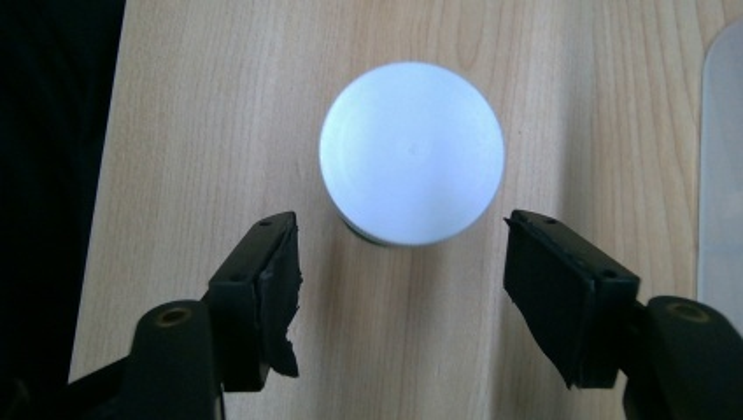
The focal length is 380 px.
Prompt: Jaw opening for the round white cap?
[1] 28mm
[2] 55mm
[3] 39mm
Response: [3] 39mm

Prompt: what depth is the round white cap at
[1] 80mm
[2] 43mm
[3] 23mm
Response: [1] 80mm

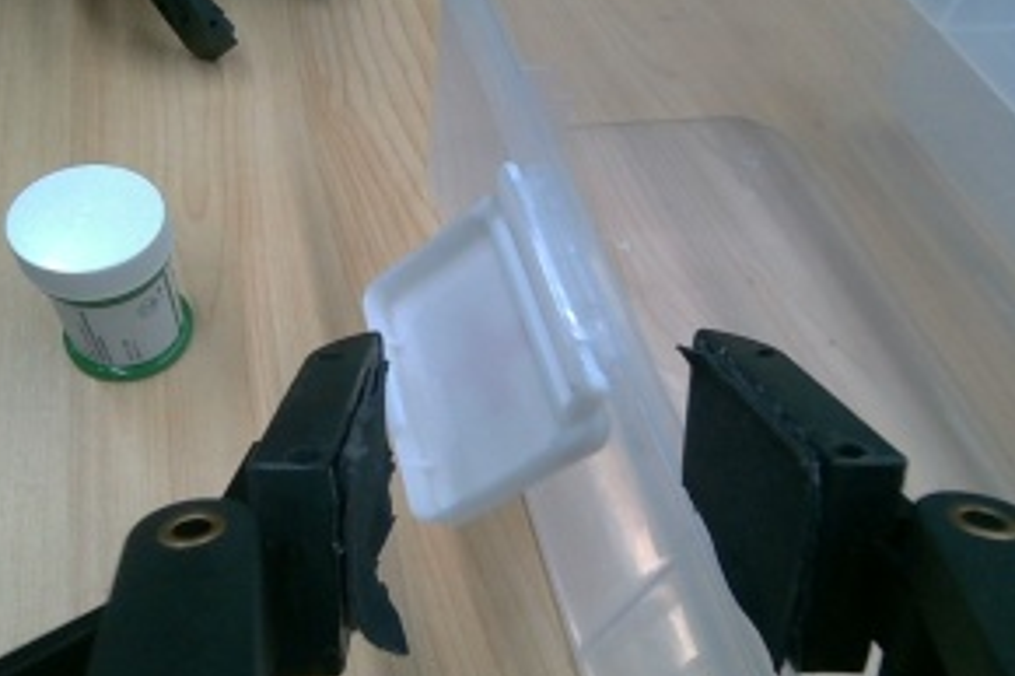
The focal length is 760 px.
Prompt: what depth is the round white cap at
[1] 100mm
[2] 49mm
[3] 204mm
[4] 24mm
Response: [3] 204mm

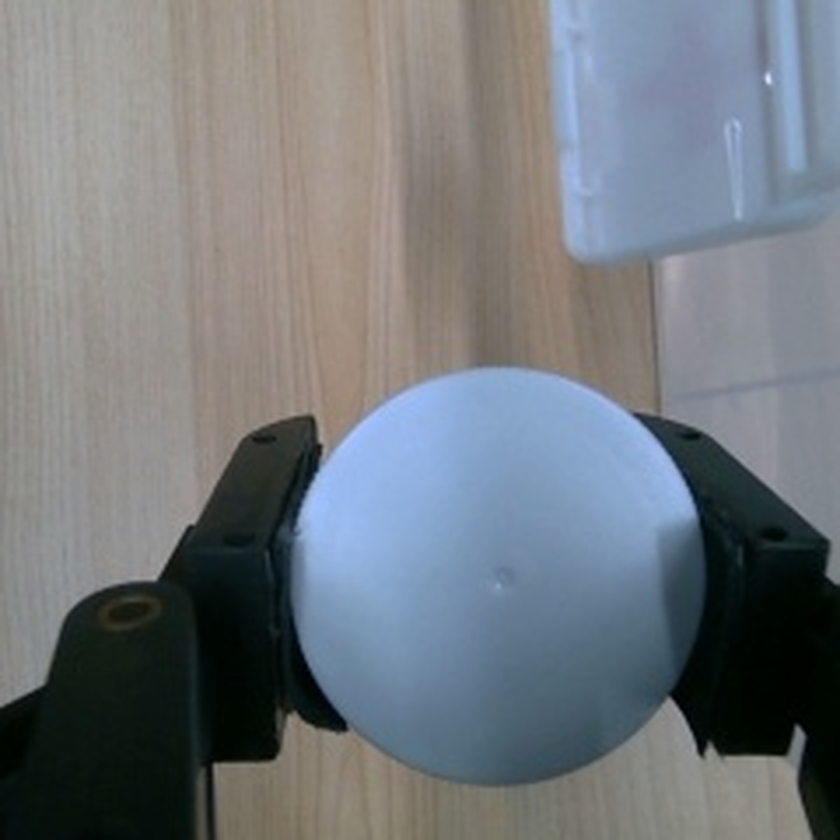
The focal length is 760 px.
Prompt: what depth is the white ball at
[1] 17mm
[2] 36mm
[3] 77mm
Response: [3] 77mm

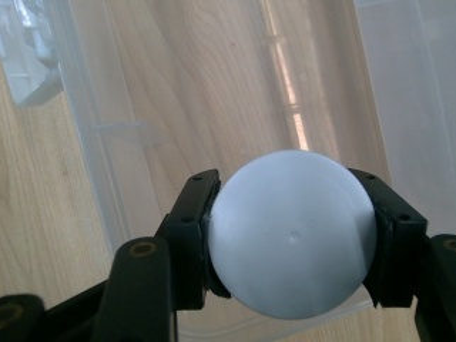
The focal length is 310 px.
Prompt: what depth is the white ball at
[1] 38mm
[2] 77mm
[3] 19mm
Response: [2] 77mm

